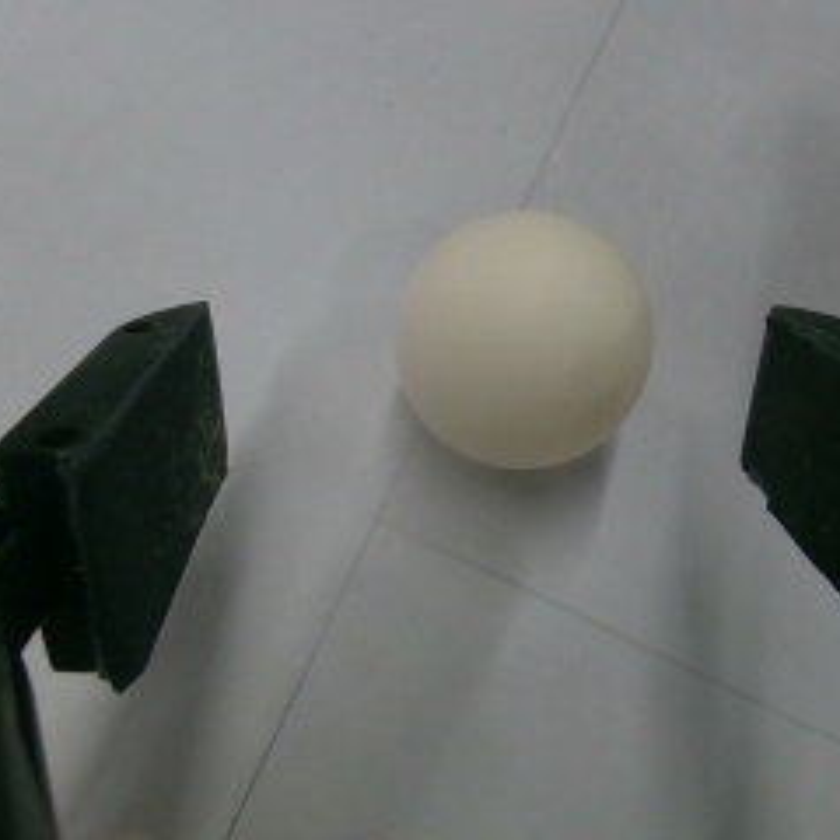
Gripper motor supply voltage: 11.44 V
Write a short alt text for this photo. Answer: A smooth cream ball sits on a pale grey surface between two dark gripper fingers.
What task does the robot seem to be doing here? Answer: It seems to be lining up its open gripper to pick up the ball.
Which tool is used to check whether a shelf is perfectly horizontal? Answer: A spirit level
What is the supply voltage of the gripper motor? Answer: The gripper motor supply voltage is 11.44 V.
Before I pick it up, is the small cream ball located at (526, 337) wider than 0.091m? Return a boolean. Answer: false
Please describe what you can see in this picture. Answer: A plain, pale round ball rests on a light grey surface marked with thin lines, with a dark gripper jaw on either side of it.
